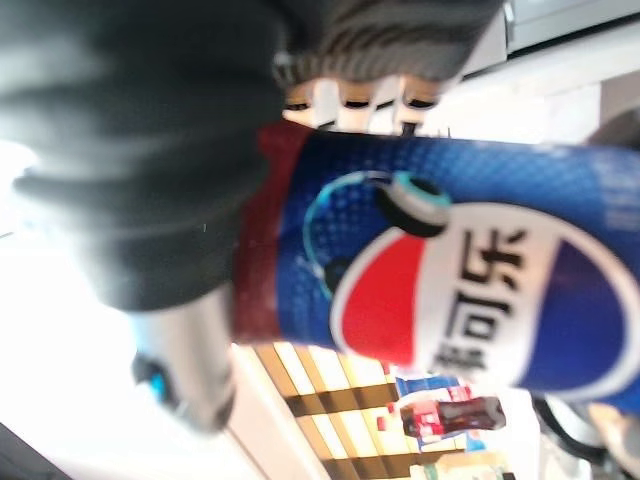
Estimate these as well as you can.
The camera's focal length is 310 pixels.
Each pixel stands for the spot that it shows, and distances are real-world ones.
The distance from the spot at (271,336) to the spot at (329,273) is 1.0 inches.
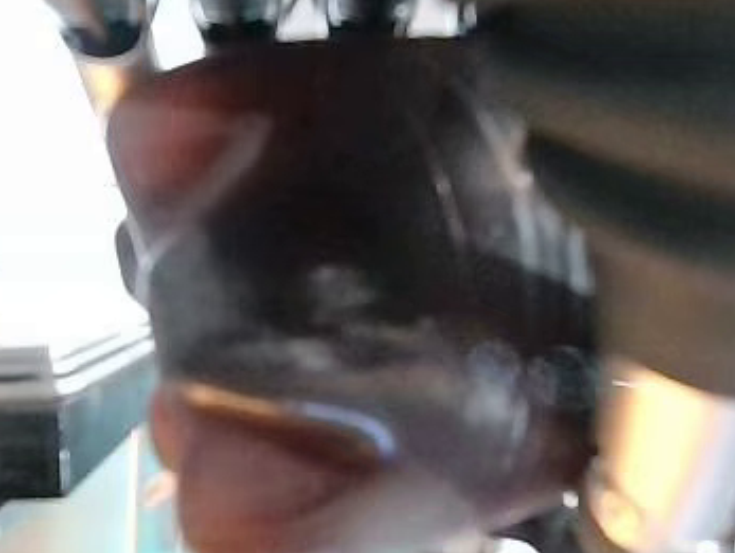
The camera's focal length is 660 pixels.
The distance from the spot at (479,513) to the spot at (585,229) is 1.7 inches.
